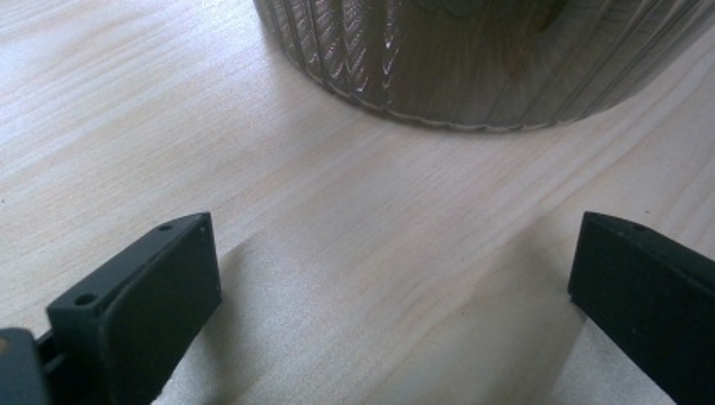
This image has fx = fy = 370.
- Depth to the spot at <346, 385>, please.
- 8.6 centimetres
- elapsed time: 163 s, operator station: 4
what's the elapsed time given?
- the elapsed time is 163 s.
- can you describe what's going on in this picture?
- two black gripper jaws are held open over a pale surface with a wood-grain look. a shiny greyish-brown container with ribbed sides sits at the top, partly cut off by the edge of the photo. there's nothing between the jaws except the bare surface.
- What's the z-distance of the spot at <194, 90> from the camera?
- 12.8 centimetres
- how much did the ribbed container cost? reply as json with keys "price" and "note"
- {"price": null, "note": "can't tell the price from the photo"}
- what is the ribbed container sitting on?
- a pale wood-grain surface
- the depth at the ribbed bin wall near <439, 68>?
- 9.3 centimetres
